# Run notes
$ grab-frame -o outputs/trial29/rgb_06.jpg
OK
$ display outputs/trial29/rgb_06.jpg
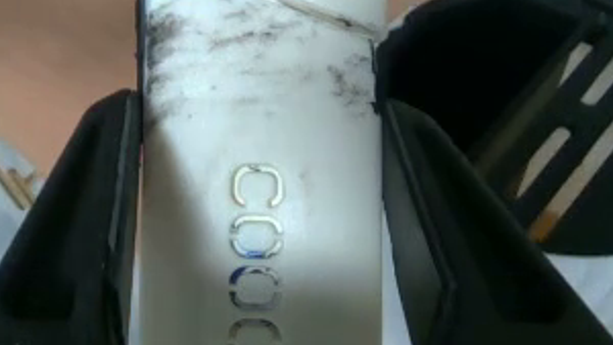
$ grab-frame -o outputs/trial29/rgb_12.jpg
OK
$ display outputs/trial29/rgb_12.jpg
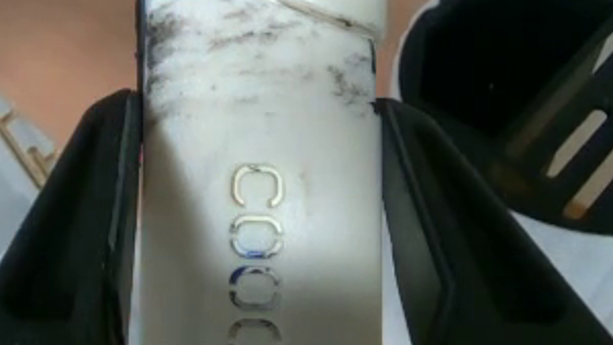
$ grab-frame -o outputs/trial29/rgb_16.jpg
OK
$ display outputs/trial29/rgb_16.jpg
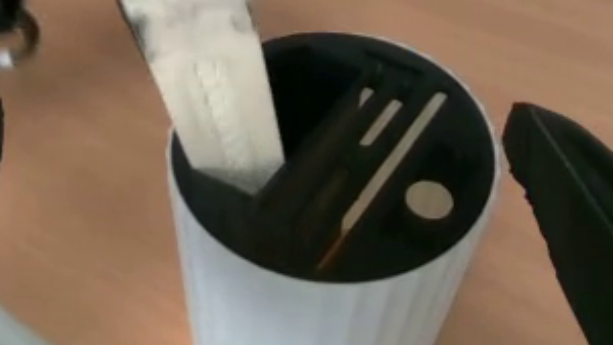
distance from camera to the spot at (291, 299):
28 cm.
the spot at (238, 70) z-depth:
26 cm.
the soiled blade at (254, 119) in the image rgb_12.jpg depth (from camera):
13 cm.
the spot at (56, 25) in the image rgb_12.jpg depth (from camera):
63 cm.
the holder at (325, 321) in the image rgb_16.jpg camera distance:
29 cm.
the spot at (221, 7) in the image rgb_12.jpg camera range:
13 cm.
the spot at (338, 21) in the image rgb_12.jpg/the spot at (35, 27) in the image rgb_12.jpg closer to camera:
The spot at (338, 21) in the image rgb_12.jpg.
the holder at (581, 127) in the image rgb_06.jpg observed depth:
28 cm.
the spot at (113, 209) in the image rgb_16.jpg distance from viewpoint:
52 cm.
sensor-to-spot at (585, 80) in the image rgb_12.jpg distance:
29 cm.
